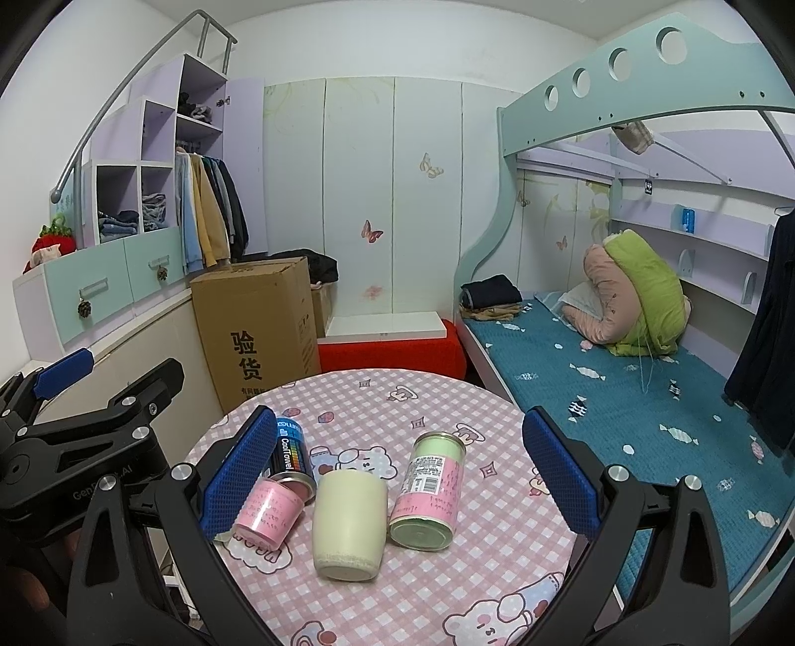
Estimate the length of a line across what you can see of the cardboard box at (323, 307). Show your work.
Real span ≈ 28.0 cm
Edge pixels: (323, 284), (323, 337)
Span in the image = 337 - 284 = 53 px
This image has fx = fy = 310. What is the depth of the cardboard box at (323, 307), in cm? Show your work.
Depth = focal length × real span / span in the image = 310 × 28.0 / 53 = 163.8 cm
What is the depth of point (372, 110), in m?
1.426
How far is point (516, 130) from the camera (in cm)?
128.3
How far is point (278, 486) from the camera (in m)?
0.281
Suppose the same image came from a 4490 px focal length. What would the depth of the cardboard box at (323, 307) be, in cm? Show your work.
Depth = focal length × real span / span in the image = 4490 × 28.0 / 53 = 2372.1 cm
